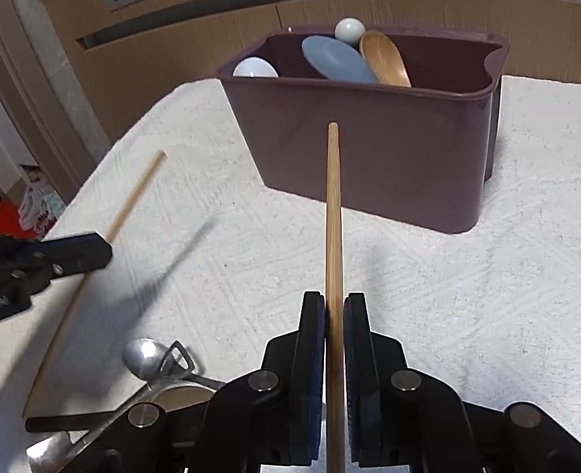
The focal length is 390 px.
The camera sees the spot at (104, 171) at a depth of 42 centimeters.
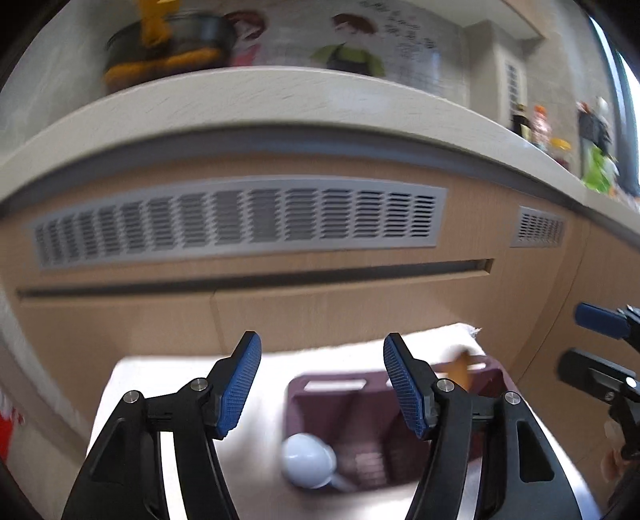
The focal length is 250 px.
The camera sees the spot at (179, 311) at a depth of 27 centimeters.
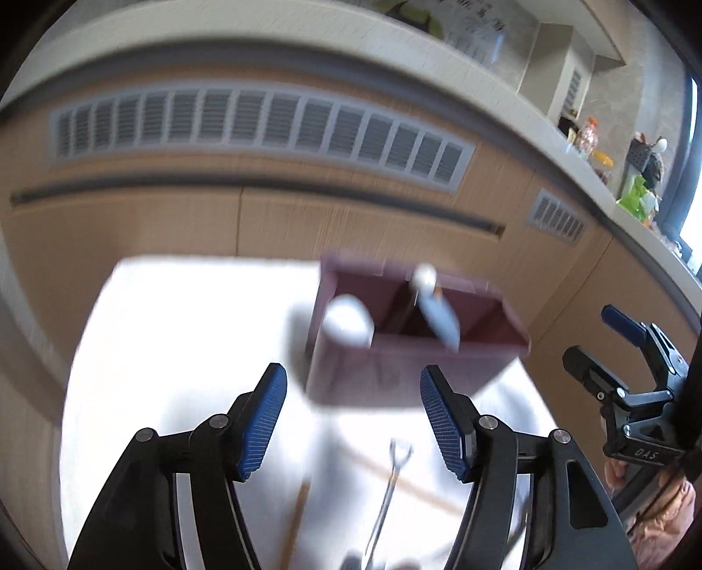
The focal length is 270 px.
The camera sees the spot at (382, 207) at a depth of 36 centimeters.
